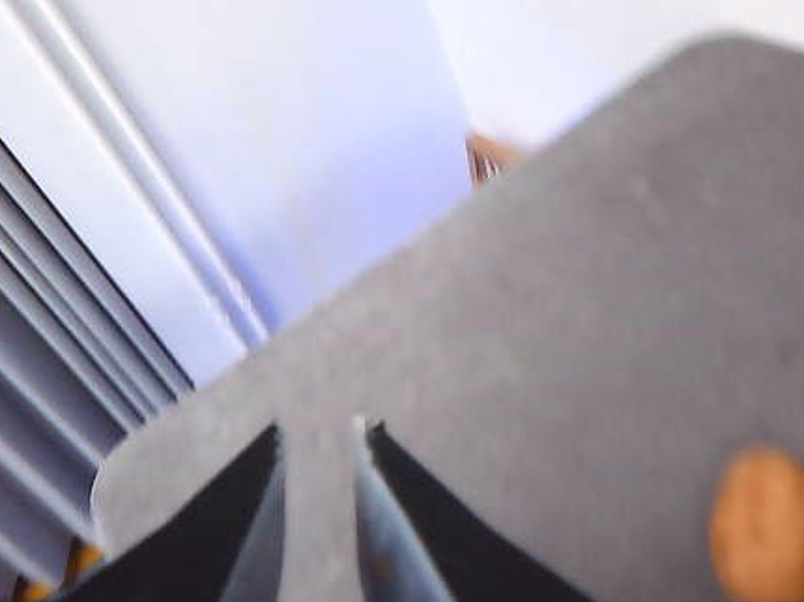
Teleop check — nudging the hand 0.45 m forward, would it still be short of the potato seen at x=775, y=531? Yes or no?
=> No.
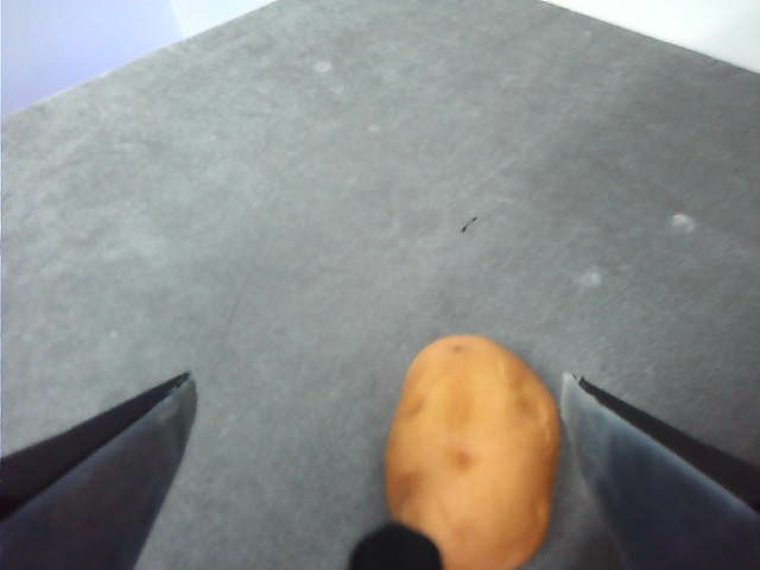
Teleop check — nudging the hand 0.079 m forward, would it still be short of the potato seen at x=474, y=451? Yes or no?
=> No.
